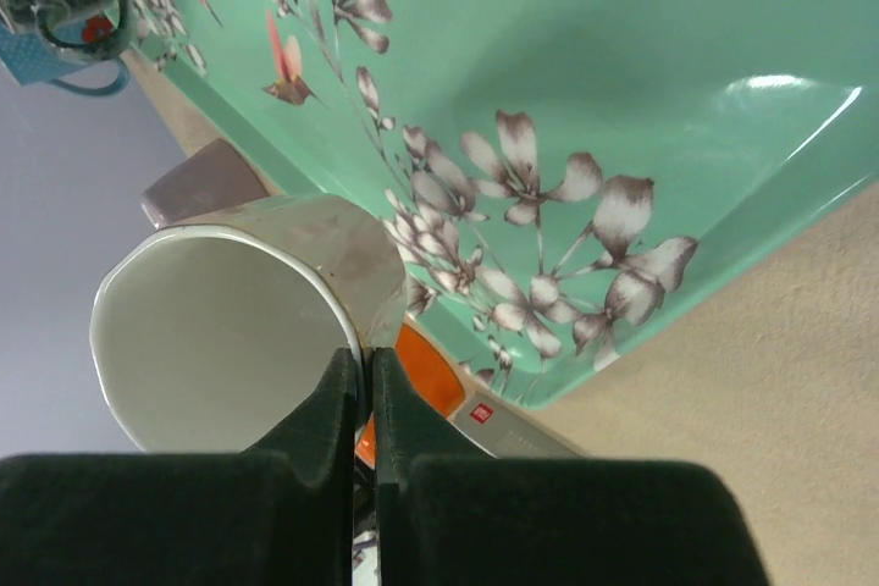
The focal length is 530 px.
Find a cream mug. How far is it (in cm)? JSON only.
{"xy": [263, 286], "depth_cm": 19.1}
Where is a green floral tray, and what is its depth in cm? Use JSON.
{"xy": [589, 147], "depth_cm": 15.9}
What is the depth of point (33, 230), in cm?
57.6
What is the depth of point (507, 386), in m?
0.295
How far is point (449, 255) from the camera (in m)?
0.269
